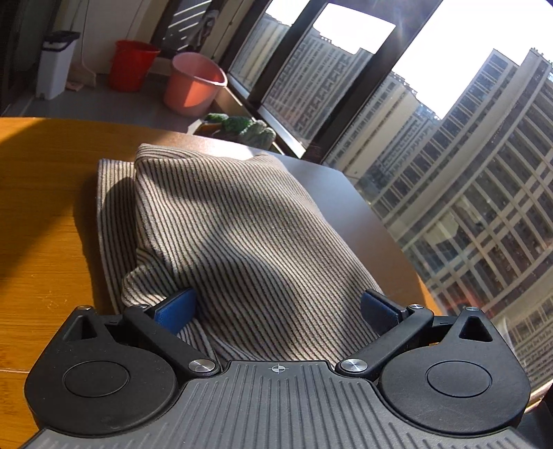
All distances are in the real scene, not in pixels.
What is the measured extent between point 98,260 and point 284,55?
66.81 inches

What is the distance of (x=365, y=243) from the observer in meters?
0.351

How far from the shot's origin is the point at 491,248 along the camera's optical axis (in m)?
0.712

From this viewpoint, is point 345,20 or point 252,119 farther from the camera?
point 252,119

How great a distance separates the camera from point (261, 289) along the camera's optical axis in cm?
15.7

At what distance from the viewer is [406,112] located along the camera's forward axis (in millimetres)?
926

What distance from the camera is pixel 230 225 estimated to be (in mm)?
183

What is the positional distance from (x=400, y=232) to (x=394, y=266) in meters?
0.741

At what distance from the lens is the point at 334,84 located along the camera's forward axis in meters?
1.175

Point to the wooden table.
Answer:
(41, 207)

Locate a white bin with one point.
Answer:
(55, 62)

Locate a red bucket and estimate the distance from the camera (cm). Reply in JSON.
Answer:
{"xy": [133, 65], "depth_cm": 127.7}

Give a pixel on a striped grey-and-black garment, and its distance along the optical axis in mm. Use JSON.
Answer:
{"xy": [241, 225], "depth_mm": 188}

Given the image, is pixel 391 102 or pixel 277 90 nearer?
pixel 391 102

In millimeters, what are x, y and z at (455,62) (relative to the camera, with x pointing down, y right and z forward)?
(-693, 748, 713)

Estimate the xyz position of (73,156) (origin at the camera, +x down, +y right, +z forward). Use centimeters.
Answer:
(-6.8, -19.4, 18.3)

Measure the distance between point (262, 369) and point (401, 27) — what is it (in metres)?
1.328

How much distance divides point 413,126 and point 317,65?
0.691m

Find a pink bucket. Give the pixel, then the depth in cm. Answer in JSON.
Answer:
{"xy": [194, 82], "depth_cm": 138.4}

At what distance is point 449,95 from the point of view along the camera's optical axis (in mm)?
774

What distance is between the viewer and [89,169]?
7.32 inches

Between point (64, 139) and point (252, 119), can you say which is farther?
point (252, 119)
